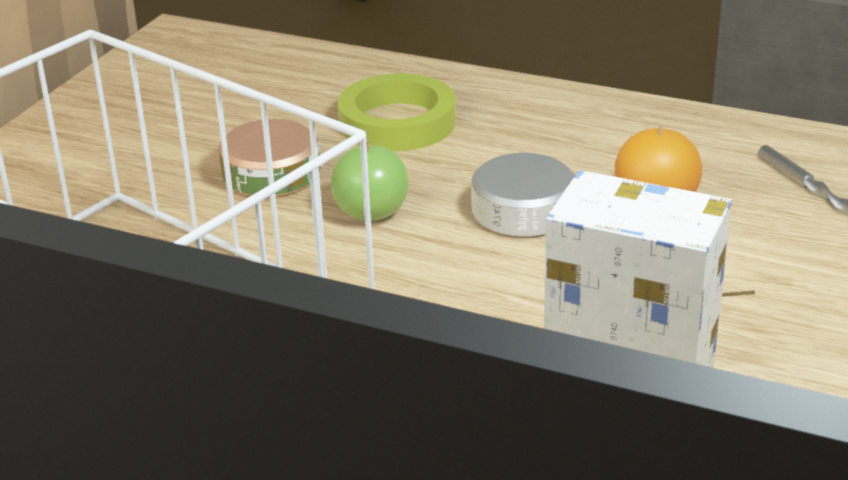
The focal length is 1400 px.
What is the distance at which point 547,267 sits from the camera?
34.12 inches

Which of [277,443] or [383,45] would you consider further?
[383,45]

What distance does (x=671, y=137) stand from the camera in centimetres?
112.2

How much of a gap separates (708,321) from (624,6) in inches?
101.03

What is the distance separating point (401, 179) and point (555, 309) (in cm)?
28.1

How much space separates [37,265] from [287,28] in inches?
111.31

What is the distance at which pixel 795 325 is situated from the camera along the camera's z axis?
1015 millimetres

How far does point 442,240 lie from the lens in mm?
1123

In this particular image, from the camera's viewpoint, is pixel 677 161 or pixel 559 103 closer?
pixel 677 161

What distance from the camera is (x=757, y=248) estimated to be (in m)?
1.100

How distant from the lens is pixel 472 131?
1.274 m

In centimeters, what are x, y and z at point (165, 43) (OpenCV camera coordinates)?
(-26.8, -20.3, 145.2)

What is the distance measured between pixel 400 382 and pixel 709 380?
0.104 metres

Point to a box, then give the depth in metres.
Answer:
[637,266], 0.838 metres

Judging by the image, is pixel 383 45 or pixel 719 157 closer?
pixel 719 157

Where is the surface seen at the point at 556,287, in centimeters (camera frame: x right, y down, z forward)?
(8.2, 3.0, 87.2)

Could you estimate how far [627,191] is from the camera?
870 mm

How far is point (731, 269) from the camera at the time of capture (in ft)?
3.534
